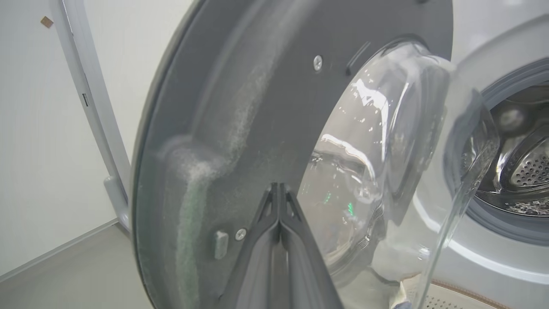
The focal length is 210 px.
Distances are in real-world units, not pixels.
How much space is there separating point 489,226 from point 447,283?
0.17 metres

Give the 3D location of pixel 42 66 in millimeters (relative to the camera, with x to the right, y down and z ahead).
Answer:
(-713, -302, 602)

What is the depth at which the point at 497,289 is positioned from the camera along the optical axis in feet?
1.40

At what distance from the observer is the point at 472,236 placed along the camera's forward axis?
17.23 inches

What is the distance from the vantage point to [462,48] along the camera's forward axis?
328 millimetres

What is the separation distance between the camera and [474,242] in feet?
1.44

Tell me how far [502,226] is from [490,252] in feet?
0.22

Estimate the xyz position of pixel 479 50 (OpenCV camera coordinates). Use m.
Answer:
(0.330, -0.183, 0.319)

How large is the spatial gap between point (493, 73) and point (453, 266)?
41.1 centimetres

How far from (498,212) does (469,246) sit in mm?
96

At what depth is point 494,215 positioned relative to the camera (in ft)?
1.32

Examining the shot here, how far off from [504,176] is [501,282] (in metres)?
0.23

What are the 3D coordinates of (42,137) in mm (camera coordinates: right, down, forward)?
(-769, -90, 658)

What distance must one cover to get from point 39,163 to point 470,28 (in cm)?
119.2

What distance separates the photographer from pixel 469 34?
31.7 cm

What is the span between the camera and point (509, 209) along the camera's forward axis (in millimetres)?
403

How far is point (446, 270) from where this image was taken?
477mm

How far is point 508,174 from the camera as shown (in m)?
0.39
